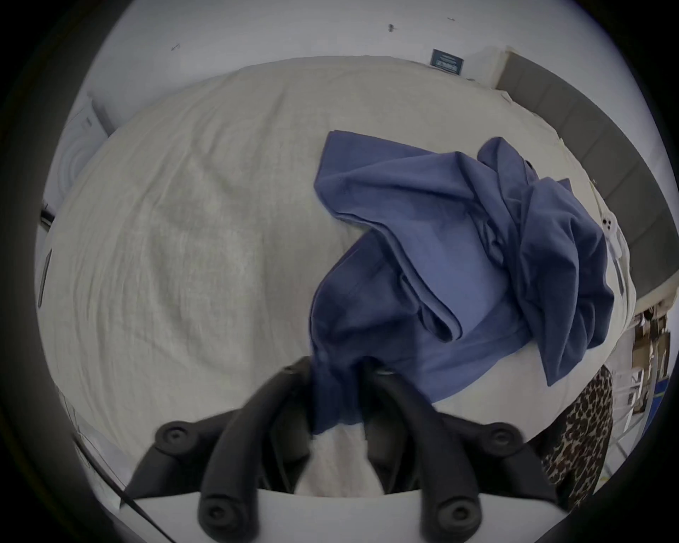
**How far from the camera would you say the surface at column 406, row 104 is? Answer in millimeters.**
238mm

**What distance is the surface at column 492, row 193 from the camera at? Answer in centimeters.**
12.7cm

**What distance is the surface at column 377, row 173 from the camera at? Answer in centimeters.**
15.0cm

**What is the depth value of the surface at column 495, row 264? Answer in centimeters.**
13.3cm

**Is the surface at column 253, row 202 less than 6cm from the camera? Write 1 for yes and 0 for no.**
0

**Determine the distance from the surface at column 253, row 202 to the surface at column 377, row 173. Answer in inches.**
4.1in

